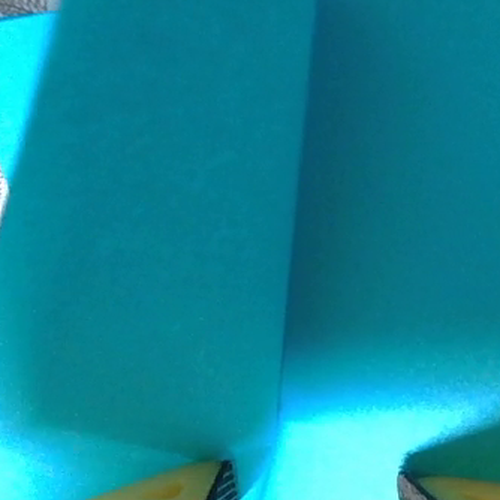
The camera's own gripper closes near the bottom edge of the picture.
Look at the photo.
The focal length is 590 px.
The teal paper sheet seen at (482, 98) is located 65 mm from the end effector's fingertips.
